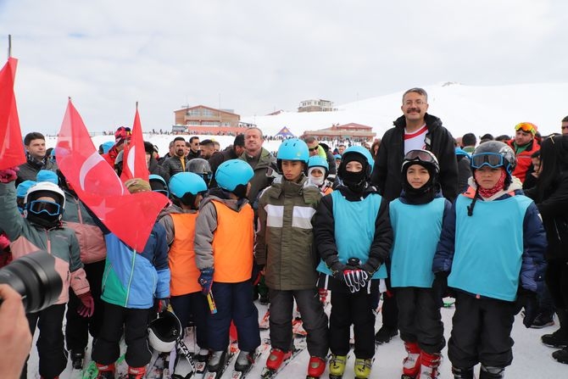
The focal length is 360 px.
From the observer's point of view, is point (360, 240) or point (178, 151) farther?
point (178, 151)

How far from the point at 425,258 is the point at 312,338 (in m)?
1.20

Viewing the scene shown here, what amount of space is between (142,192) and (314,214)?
1.44m

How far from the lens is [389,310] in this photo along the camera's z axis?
149 inches

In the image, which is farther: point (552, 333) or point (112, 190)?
point (552, 333)

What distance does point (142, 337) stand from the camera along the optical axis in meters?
2.98

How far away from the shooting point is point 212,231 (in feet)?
10.3

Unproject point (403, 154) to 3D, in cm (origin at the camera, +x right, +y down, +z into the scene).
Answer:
(124, -36, 372)

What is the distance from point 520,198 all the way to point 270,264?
1.98 metres

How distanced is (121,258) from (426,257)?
2482mm

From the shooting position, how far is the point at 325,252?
292cm

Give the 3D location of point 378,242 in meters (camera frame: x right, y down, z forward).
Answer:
(0.77, 0.43, 2.91)

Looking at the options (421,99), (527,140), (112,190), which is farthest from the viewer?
(527,140)

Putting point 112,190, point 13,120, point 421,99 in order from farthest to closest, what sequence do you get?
point 421,99 → point 112,190 → point 13,120

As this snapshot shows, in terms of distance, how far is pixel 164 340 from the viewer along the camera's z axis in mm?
2906

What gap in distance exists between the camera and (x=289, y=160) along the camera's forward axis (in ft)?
10.8

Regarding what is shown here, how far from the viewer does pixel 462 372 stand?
2730 millimetres

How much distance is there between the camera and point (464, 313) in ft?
8.66

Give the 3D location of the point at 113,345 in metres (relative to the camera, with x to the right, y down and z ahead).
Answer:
(-1.40, 1.27, 2.94)

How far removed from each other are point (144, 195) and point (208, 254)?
709 millimetres

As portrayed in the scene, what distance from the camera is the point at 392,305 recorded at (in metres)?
3.77

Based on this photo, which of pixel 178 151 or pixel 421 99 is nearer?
pixel 421 99

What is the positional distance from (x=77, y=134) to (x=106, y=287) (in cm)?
132
